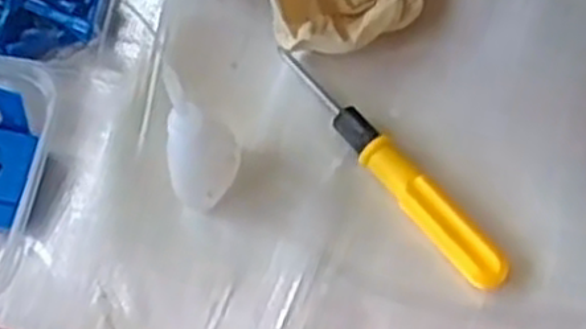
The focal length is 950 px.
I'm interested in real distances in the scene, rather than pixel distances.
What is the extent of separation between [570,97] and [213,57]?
0.555 feet

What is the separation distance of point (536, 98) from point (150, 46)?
184mm

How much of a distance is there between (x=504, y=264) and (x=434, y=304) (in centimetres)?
3.5

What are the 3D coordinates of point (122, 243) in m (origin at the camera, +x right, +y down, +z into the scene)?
(-0.073, 0.034, 0.418)

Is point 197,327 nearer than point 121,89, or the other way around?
point 197,327

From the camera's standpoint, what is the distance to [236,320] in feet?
1.320

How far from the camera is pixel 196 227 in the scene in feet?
1.378

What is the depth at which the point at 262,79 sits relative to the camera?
0.447 meters

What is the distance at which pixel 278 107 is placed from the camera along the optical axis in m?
0.440

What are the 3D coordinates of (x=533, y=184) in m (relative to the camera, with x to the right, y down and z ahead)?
(0.108, 0.009, 0.415)

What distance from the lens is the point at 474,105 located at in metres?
0.437

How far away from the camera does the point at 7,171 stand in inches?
16.74

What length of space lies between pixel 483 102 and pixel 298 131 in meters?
0.088

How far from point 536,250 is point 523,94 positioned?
0.079 meters

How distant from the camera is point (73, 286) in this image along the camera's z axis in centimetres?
41.3

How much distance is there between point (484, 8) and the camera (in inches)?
17.93

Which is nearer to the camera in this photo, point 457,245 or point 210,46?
point 457,245

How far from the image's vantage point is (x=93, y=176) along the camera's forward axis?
0.432 meters

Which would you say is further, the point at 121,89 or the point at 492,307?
the point at 121,89

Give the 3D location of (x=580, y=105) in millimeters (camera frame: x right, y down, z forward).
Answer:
(134, -28, 432)
